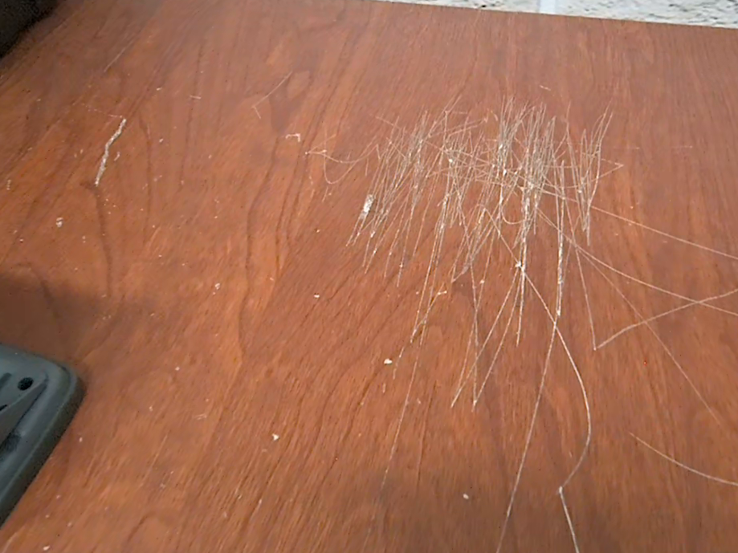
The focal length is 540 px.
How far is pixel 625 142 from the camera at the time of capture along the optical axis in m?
0.267

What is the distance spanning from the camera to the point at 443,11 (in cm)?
36.2

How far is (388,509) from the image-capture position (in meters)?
0.167

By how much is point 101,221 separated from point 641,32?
1.073 feet

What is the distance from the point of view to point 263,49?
13.54 inches

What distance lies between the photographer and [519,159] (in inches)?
10.39

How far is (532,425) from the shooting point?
17.8 centimetres

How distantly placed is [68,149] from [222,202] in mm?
94

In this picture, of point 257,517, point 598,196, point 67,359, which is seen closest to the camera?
point 257,517

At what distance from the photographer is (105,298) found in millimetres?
231

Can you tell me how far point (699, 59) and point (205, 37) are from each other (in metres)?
0.306

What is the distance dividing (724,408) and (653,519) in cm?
5.0

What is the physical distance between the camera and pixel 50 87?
0.333 metres

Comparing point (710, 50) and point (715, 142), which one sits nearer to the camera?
point (715, 142)

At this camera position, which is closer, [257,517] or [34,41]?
[257,517]

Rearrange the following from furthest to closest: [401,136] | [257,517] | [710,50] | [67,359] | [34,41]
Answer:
1. [34,41]
2. [710,50]
3. [401,136]
4. [67,359]
5. [257,517]

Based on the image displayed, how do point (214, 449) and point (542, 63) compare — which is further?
point (542, 63)

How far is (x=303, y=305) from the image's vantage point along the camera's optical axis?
0.721 ft

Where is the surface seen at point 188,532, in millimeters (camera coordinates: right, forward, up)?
(-52, 170, -72)

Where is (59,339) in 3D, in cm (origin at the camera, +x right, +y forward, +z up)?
(-11.3, 22.0, -2.2)

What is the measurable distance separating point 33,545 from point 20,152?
195mm

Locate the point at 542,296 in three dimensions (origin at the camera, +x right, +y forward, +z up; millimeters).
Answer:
(71, 211, -7)

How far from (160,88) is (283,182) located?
11.1 cm
